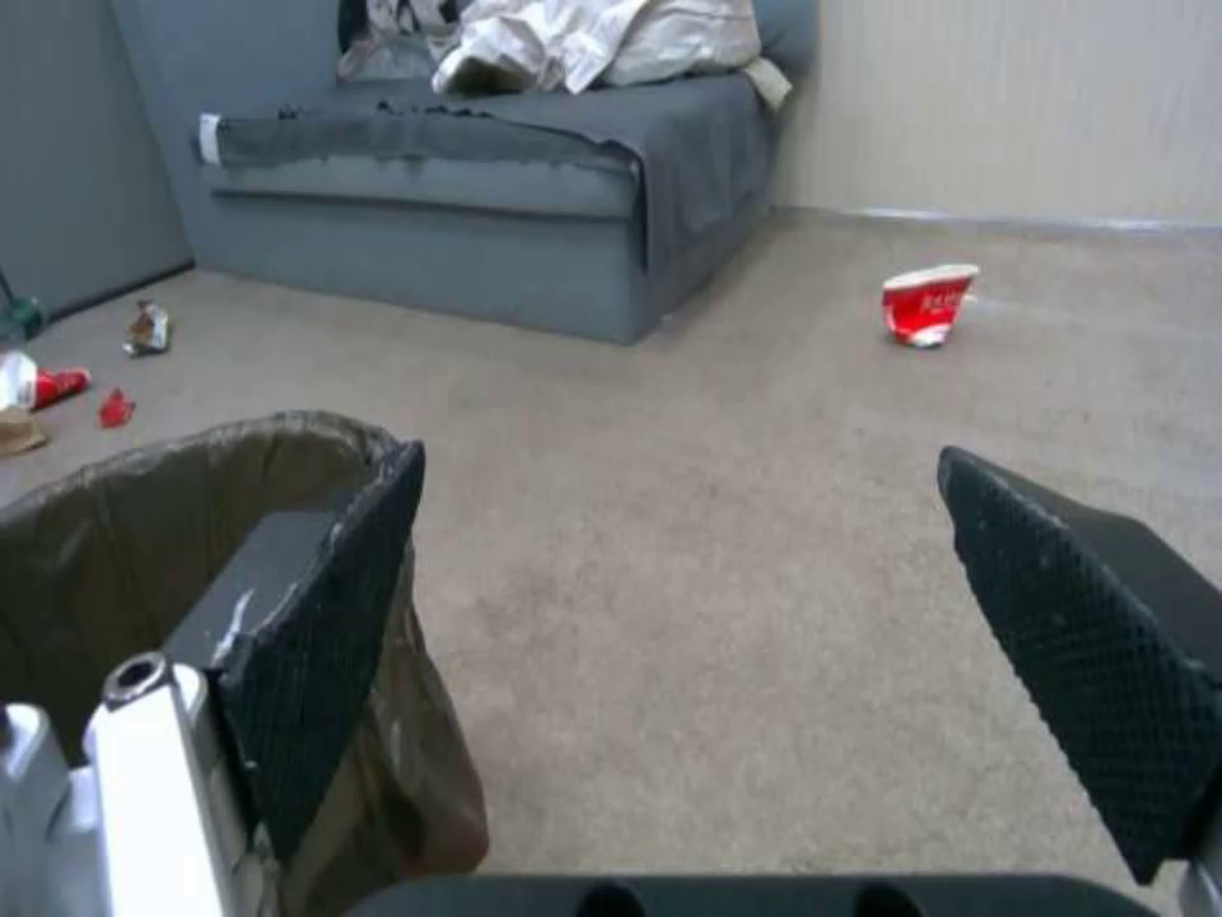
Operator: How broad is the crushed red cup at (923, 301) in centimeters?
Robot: The real width of the crushed red cup at (923, 301) is roughly 11.6 cm.
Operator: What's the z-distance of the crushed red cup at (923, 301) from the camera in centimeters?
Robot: The camera depth at the crushed red cup at (923, 301) is 95.1 cm.
